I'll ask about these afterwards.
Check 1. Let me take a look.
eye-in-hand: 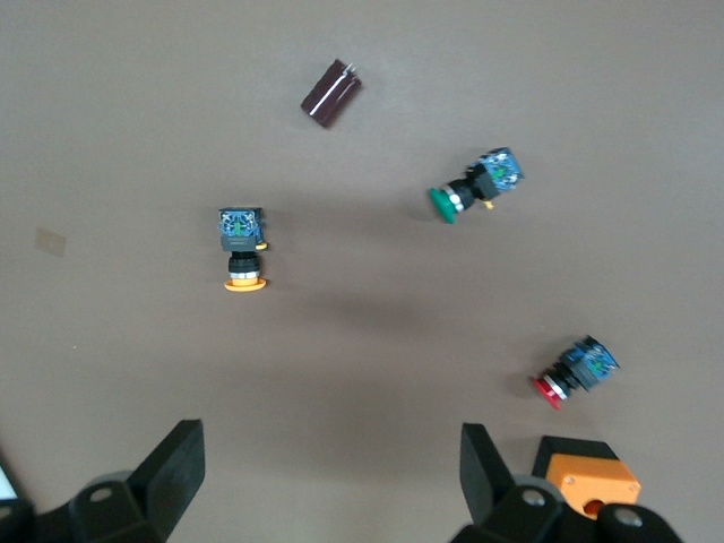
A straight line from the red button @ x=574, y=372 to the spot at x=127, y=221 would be 47.2 cm long.
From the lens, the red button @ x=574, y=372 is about 44.0 cm away.
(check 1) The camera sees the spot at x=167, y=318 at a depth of 46.0 cm.
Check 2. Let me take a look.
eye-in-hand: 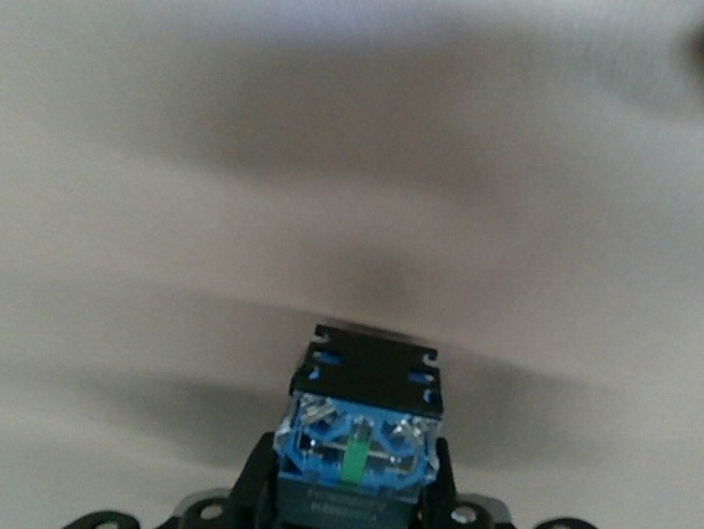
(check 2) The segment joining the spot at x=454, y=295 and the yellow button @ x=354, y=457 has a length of 4.8 cm.
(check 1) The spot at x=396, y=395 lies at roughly 48.0 cm from the camera.
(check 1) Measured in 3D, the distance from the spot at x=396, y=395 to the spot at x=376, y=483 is 12.0 cm.
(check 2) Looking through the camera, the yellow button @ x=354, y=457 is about 12.6 cm away.
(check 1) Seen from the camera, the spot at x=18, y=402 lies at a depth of 49.1 cm.
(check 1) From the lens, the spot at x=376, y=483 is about 51.3 cm away.
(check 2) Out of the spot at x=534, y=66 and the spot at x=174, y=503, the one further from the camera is the spot at x=174, y=503.
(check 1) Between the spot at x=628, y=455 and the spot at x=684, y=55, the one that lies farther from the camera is the spot at x=628, y=455.
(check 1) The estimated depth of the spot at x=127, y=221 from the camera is 43.1 cm.
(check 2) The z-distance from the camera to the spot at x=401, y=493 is 12.7 cm.
